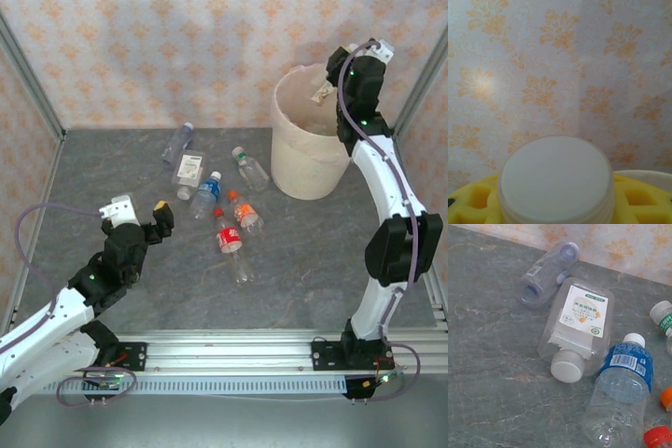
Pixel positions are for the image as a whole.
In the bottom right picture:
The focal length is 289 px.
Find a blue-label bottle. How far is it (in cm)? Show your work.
Pixel: (625, 369)
Opposite edges: (595, 387), (648, 397)
Apparent size = √((648 - 595)² + (397 - 387)²) = 54 px
Physical size ≈ 6.0 cm
Depth = focal length · physical size / apparent size = 289 · 6.0 / 54 = 32.1 cm
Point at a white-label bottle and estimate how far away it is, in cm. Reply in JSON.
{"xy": [579, 319], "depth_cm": 38.8}
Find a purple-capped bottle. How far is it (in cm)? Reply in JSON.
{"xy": [544, 274], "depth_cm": 44.0}
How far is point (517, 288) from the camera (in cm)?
44.2
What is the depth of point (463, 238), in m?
0.54
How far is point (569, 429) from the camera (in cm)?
32.4
